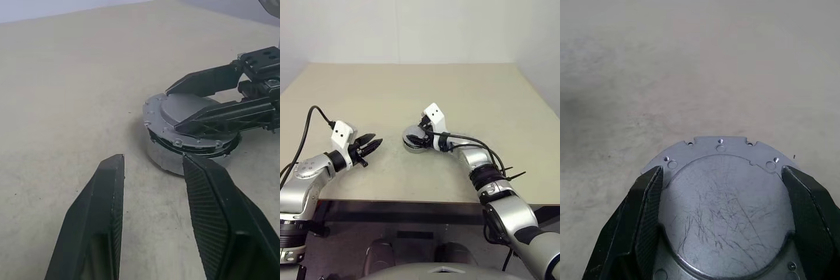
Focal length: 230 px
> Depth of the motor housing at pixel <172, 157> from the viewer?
Roughly 19.2 cm
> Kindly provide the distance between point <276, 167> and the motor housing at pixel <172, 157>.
Roughly 10.4 cm
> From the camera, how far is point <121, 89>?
Roughly 31.2 cm
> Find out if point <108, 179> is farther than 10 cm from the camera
No
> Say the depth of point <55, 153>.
Roughly 21.6 cm
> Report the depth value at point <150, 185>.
Roughly 20.0 cm
